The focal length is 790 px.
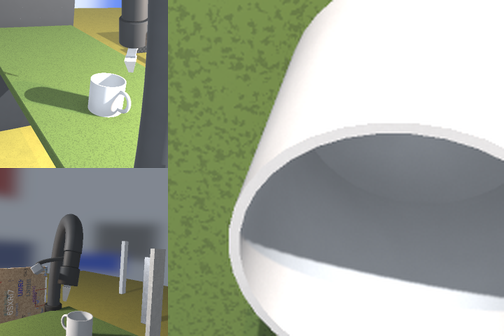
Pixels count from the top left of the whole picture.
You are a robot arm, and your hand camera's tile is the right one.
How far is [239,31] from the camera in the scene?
262 mm

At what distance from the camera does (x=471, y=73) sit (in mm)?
196

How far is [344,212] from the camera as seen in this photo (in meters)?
0.276

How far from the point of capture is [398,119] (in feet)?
0.580

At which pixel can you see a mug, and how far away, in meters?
[433,213], 0.285 meters

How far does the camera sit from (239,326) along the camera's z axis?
1.161 ft

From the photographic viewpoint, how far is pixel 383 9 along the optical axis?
22.4 cm

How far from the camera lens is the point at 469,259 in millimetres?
261

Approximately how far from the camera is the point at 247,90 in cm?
27.6
